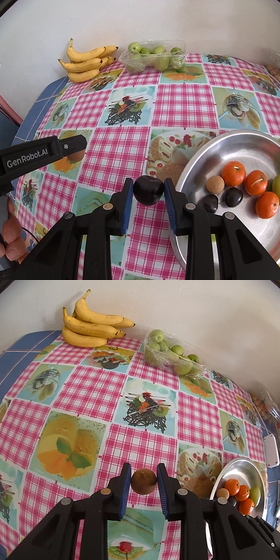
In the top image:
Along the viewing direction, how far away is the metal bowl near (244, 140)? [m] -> 0.155 m
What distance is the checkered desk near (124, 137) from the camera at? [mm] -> 243 mm
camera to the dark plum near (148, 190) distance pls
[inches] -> 4.4 in
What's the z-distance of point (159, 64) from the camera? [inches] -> 11.7 in
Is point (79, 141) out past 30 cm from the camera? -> nope
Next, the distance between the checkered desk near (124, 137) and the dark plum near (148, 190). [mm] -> 146 mm
